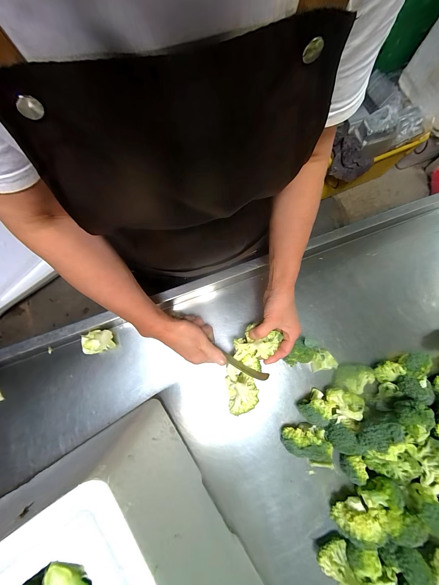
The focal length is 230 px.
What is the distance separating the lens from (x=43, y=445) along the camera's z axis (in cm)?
40.7

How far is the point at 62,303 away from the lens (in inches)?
48.66

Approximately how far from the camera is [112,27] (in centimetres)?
12.4

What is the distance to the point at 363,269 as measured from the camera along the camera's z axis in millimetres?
500

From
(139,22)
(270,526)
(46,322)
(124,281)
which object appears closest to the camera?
(139,22)

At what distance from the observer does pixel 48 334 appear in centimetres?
43.2

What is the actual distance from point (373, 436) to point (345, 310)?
22.3cm

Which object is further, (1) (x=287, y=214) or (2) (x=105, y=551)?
(1) (x=287, y=214)

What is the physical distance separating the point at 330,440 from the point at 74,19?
22.43 inches

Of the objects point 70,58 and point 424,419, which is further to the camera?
point 424,419

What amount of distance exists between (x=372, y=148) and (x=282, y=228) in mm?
1129

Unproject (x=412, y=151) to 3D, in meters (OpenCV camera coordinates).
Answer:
(1.051, -0.769, 1.239)

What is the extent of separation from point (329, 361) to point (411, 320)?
0.20 metres

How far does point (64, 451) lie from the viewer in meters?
0.41

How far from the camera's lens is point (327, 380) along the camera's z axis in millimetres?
443

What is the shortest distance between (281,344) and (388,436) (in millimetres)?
198

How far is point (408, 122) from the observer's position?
1.11m

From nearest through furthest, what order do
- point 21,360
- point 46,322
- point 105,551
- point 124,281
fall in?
1. point 105,551
2. point 124,281
3. point 21,360
4. point 46,322

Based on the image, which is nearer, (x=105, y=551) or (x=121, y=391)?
(x=105, y=551)

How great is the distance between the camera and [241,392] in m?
0.39

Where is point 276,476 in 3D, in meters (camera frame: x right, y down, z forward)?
(0.100, 0.327, 0.403)

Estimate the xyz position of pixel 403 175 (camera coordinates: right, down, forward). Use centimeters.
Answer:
(119.4, -76.1, 147.7)

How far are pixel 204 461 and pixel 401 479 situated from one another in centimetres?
32.5
